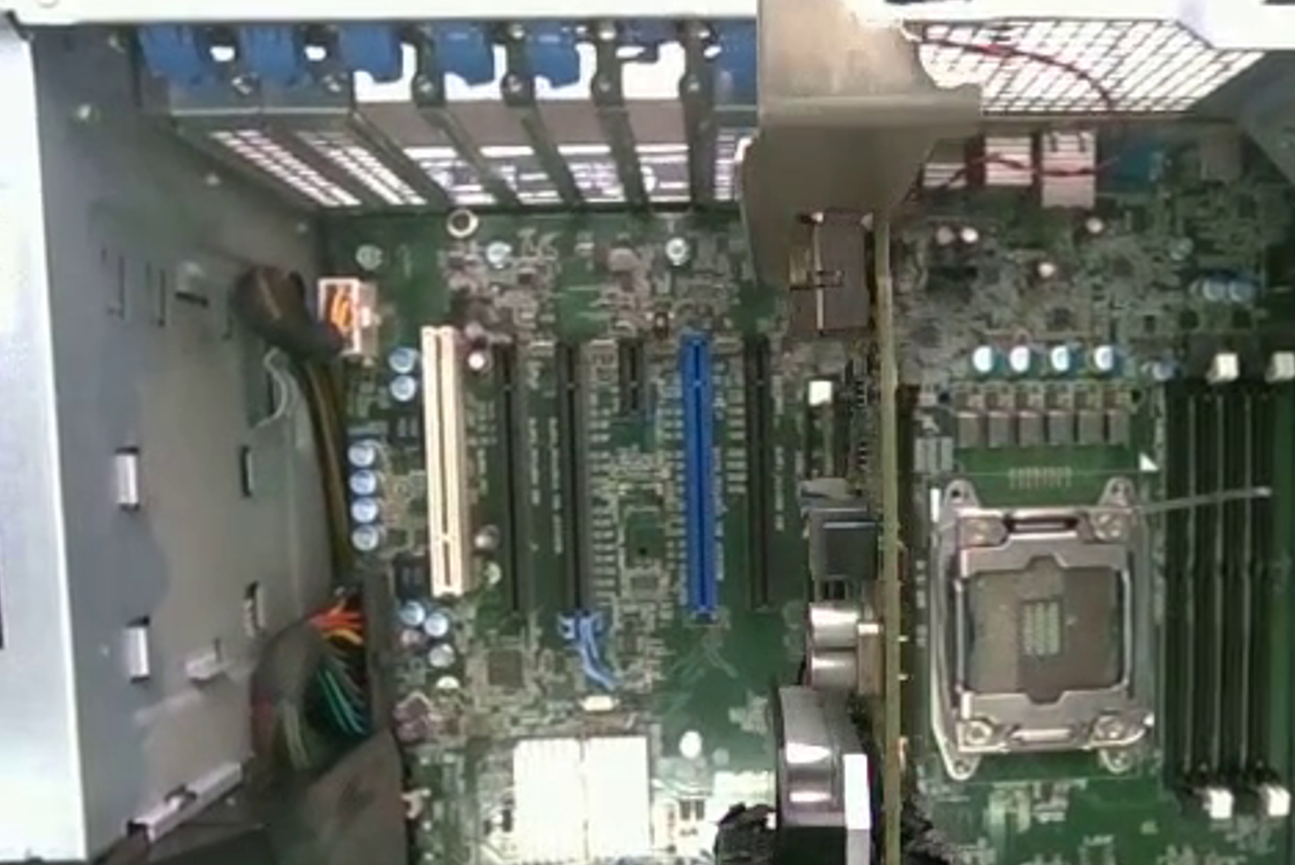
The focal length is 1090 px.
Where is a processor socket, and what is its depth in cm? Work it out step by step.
Location: (1039, 609)
Opposite edges: (1038, 511), (1042, 751)
Span in the image = sqrt((1042 - 1038)**2 + (751 - 511)**2) = 240 px
Physical span ~ 8.2 cm
Depth = focal length * physical span / span in the image = 1090 * 8.2 / 240 = 37.2 cm
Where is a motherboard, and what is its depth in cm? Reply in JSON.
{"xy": [603, 432], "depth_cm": 36.2}
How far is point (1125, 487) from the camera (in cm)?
37.3
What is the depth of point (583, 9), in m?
0.21
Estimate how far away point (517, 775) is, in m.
0.36
